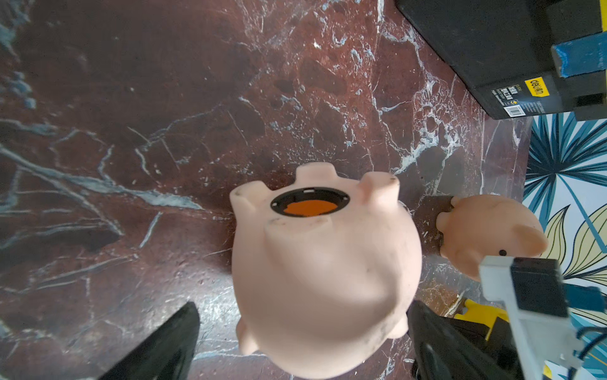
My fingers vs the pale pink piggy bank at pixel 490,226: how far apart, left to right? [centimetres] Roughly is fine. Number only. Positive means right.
23
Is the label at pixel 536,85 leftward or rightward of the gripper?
right
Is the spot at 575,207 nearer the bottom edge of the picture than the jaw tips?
no
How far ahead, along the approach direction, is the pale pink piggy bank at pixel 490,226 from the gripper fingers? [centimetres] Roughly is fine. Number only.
15
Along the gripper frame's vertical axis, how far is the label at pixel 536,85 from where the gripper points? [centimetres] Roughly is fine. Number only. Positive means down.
-8
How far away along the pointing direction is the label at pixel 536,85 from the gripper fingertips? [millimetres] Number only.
255
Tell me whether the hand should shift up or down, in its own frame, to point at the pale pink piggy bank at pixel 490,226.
down
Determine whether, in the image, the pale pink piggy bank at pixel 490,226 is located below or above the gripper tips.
above
